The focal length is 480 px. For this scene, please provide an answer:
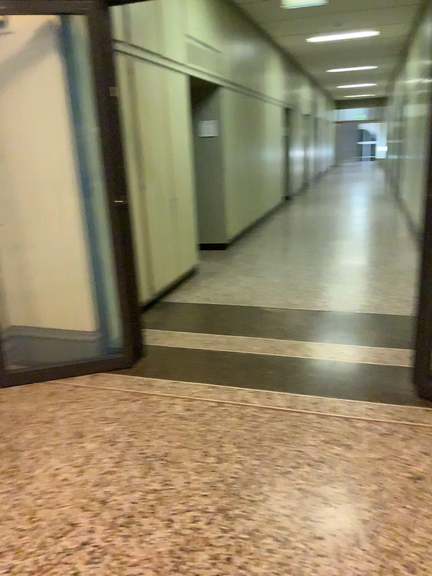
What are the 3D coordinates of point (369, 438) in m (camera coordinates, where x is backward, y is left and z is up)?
(-2.40, -0.77, -0.79)

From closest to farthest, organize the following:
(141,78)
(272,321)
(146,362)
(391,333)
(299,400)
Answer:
(299,400), (146,362), (391,333), (272,321), (141,78)

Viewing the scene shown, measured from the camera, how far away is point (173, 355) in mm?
3473

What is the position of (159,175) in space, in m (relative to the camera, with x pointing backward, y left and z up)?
(-4.74, 0.55, 1.05)

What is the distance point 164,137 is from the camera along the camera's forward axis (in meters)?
4.78

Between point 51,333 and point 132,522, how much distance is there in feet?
6.09

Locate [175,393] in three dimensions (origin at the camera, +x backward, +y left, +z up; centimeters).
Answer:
(-293, 24, -69)

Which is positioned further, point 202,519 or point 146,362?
point 146,362

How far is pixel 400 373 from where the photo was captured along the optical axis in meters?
3.02

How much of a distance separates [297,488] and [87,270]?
6.54 ft

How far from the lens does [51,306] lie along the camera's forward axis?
3422 mm

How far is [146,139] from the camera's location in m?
4.42

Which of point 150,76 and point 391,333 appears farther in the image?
point 150,76

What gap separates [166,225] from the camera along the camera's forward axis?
16.3 feet

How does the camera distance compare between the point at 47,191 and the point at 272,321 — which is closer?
the point at 47,191

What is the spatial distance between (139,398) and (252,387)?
69 centimetres

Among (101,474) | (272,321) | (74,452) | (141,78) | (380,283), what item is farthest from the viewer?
(380,283)

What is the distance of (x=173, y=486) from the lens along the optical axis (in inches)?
83.5

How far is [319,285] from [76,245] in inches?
101

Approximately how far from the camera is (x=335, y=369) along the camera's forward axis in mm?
3121

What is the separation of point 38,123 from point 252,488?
2.49m

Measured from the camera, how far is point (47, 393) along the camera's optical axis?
300cm

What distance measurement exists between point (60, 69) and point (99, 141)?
491 mm
